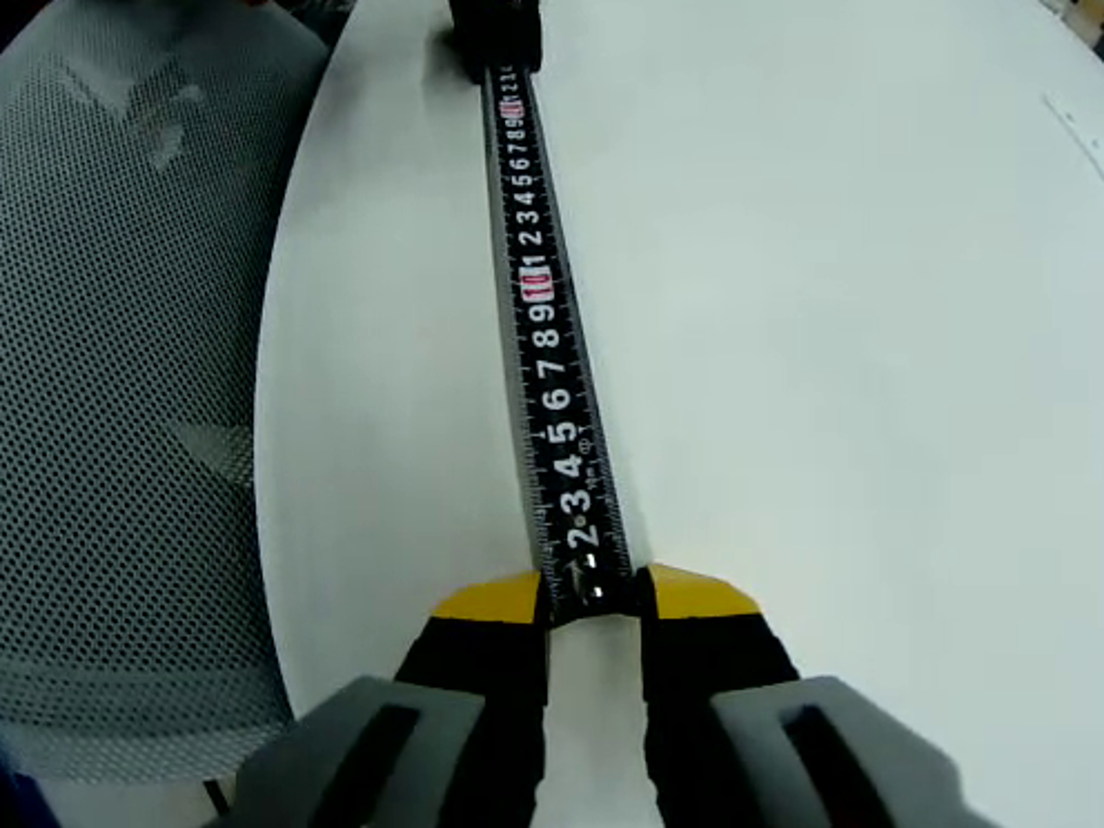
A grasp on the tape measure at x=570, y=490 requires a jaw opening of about 2cm.
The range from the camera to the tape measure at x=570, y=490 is 12cm.
